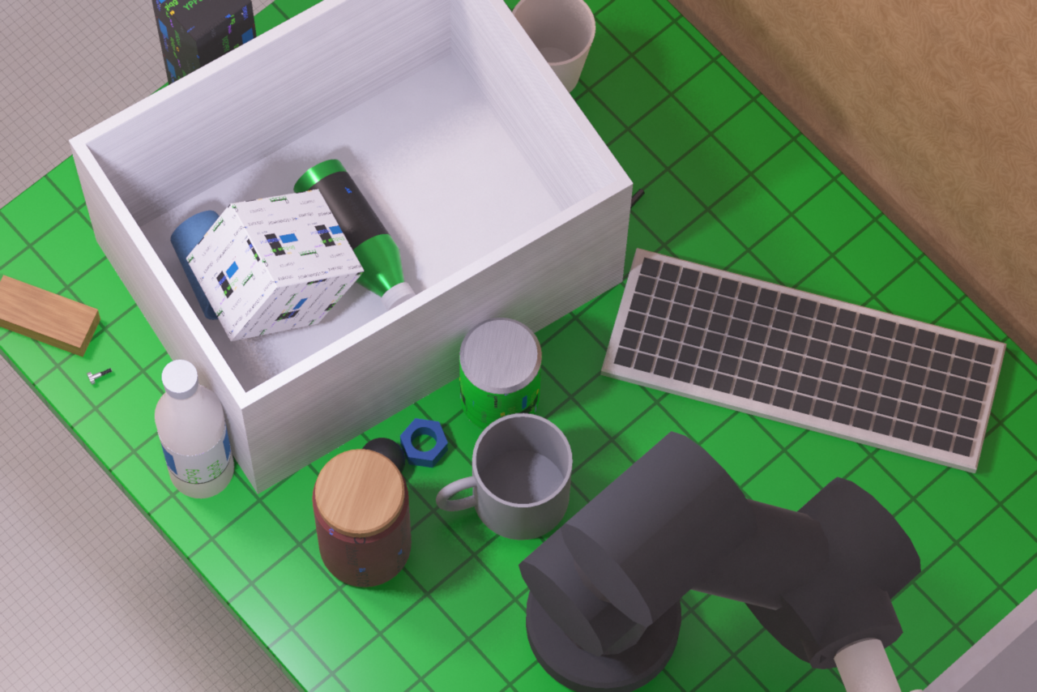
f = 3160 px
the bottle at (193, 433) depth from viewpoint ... 2.76 meters
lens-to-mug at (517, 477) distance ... 2.91 meters
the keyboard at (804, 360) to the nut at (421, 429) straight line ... 0.36 meters
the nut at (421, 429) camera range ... 2.92 meters
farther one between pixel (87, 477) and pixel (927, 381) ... Pixel (87, 477)
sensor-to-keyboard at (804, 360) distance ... 2.95 meters
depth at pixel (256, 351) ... 2.95 meters
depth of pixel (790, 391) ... 2.93 meters
